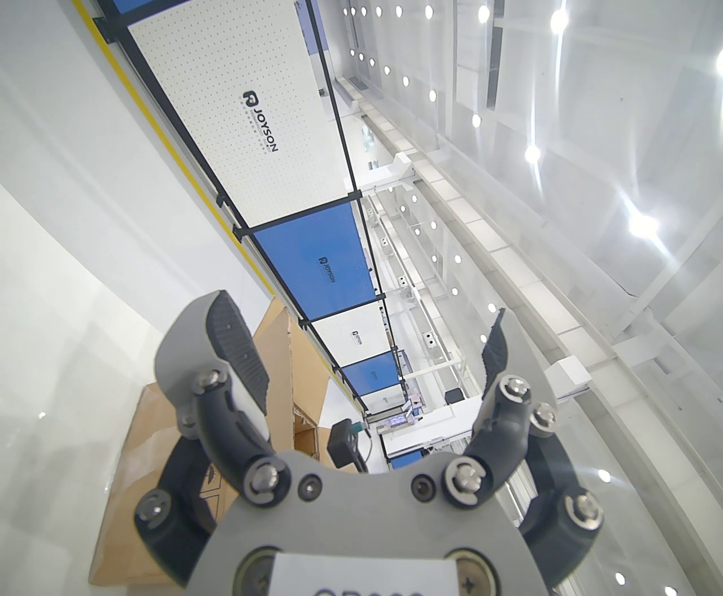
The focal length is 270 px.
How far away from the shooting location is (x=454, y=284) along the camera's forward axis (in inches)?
340.70

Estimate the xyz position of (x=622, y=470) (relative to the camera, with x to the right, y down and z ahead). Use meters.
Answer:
(5.509, 3.753, 5.330)

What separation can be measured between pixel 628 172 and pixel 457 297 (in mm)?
4974

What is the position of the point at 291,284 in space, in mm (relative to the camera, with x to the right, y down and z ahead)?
(-839, -150, 2982)

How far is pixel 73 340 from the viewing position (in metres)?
0.307

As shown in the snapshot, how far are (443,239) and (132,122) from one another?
835.9 cm

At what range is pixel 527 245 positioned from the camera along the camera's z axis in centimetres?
708.9

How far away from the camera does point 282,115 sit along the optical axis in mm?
1844

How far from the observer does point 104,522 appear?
269 millimetres

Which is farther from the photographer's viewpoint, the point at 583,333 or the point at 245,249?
the point at 583,333

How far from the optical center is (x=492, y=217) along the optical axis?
25.671ft

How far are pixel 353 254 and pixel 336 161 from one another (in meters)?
0.969

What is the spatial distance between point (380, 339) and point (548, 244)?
5234mm

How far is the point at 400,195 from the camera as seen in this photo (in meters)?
9.294

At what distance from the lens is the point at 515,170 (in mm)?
6532

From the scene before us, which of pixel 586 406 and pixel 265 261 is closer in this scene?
pixel 265 261

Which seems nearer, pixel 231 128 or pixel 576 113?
pixel 231 128
